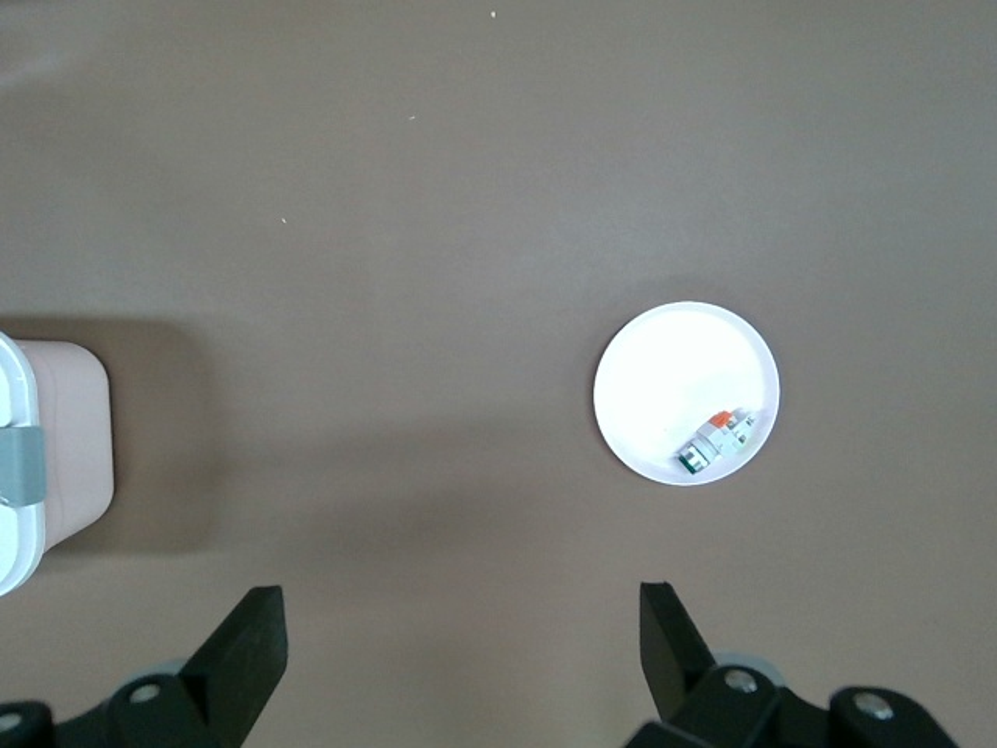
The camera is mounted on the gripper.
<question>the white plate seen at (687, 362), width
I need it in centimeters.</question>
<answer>18.5 cm</answer>
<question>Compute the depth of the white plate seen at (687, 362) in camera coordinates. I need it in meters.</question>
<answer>The camera is 0.609 m from the white plate seen at (687, 362).</answer>
